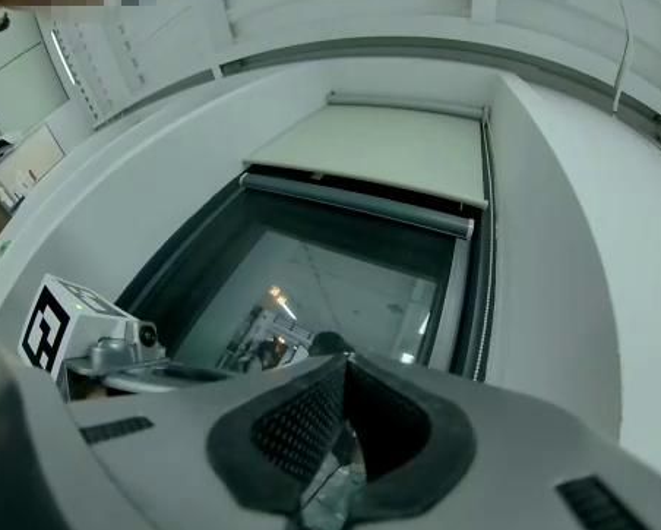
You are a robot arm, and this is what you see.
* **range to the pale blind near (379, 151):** 600 mm
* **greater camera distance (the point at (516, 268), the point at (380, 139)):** The point at (380, 139)
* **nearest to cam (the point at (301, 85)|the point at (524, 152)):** The point at (524, 152)
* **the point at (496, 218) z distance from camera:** 405 mm
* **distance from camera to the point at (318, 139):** 691 mm
